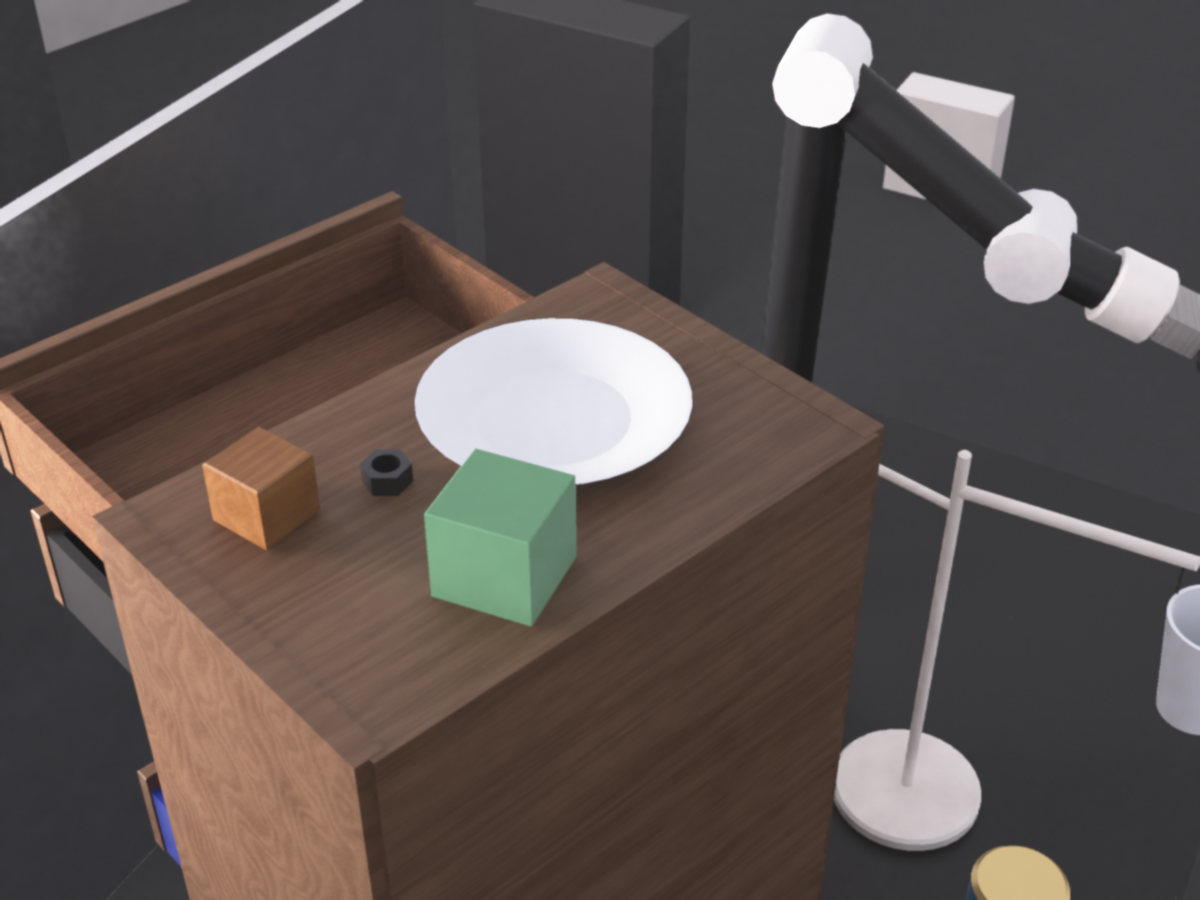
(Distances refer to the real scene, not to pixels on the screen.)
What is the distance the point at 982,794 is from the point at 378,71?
3.262ft

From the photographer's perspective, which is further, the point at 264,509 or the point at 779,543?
the point at 779,543

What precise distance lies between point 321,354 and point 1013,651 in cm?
75.9

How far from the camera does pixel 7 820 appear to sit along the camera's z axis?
1651mm

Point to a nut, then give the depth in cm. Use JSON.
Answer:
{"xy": [386, 472], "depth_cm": 96.0}

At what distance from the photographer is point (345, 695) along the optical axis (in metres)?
0.825

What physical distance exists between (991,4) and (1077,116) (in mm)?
664

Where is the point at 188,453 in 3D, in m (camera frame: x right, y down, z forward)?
(-0.283, 0.002, 1.136)

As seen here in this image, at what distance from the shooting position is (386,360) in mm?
1222

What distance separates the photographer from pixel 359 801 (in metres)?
0.803

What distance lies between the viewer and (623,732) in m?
0.942

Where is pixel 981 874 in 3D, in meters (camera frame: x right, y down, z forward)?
(0.291, 0.324, 1.263)

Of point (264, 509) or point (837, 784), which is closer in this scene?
point (264, 509)

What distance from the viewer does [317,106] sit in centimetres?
174.3

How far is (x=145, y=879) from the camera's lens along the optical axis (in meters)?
1.392

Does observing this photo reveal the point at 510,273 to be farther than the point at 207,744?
Yes

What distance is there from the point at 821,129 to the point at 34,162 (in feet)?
6.317

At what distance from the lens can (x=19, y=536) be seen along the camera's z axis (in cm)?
153.8
